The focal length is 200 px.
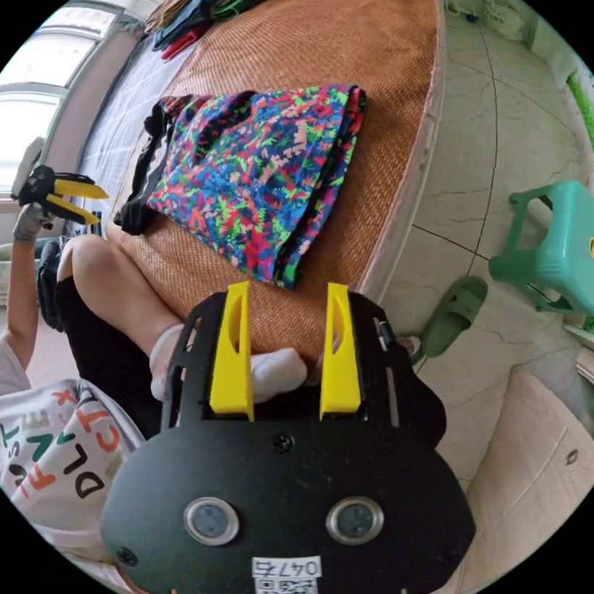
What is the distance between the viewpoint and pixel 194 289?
268 millimetres

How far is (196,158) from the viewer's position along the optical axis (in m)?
0.249

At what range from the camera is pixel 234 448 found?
0.044 m

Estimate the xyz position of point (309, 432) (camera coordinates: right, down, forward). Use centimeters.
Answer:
(0.3, 3.7, 4.9)

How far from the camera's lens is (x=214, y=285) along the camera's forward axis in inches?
10.08

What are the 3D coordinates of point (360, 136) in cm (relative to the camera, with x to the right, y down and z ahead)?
(7.0, -17.4, 17.4)

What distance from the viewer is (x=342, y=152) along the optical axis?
178 mm

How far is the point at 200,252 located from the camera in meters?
0.262

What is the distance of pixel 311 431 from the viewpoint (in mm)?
49

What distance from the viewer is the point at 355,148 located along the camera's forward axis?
6.98 inches

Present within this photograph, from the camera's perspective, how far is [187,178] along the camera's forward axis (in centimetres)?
25.3

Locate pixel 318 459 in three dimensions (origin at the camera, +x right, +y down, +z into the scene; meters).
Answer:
(0.005, 0.042, 0.043)
